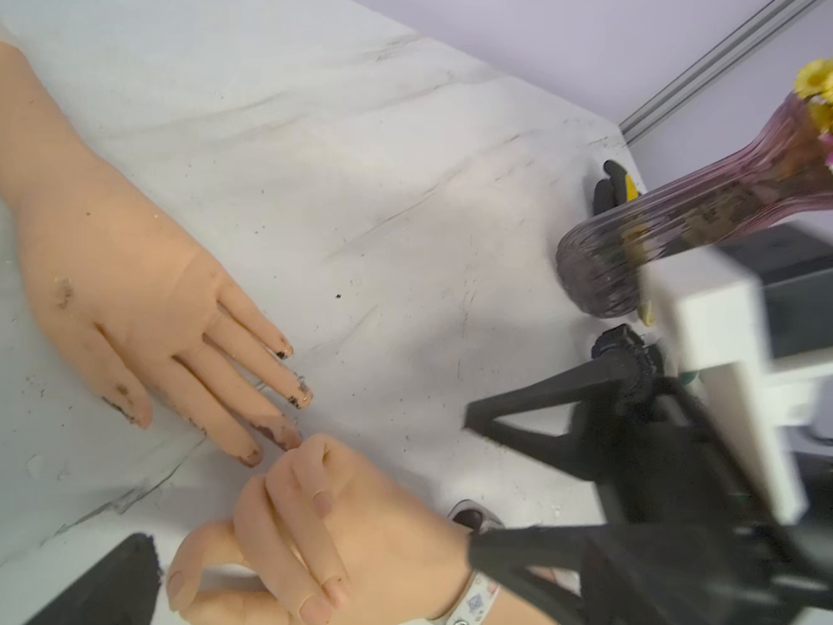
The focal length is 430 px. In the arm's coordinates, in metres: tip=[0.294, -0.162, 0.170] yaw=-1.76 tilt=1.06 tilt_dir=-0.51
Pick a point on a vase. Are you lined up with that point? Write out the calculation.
Vase: at (772, 181)
Spot straight below the gripper: (249, 564)
Error right in the picture ~ 0.337 m
Error up in the picture ~ 0.245 m
Picture right, in the arm's axes = (cos(yaw), sin(yaw)) = (cos(-1.76), sin(-1.76)) = (-0.188, -0.982)
Picture up, in the arm's axes = (-sin(yaw), cos(yaw)) = (0.982, -0.188)
Move = error right * picture right + error up * picture up = 0.337 * (-0.188, -0.982) + 0.245 * (0.982, -0.188) = (0.177, -0.377) m
Goal = tip + move = (0.294, -0.162) + (0.177, -0.377) = (0.471, -0.539) m
Length of the move = sqrt(0.177**2 + (-0.377)**2) = 0.416 m
Lined up (within 0.02 m)? 0.416 >= 0.02, so no
